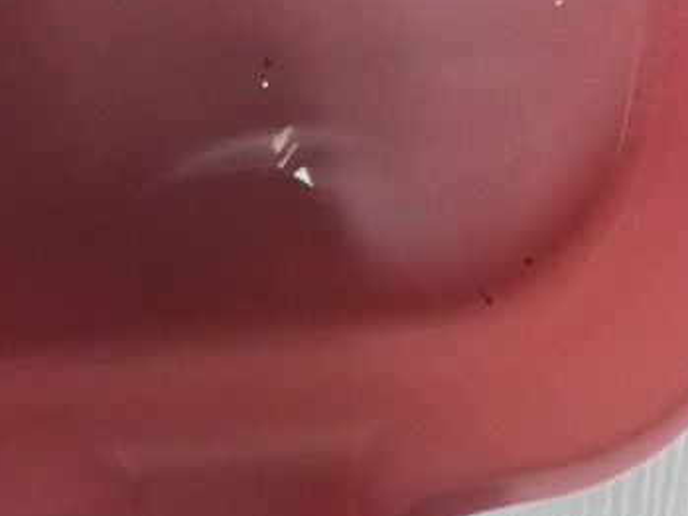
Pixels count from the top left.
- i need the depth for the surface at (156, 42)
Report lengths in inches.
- 3 inches
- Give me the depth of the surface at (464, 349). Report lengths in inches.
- 4 inches
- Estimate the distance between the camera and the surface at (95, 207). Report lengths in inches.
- 3 inches
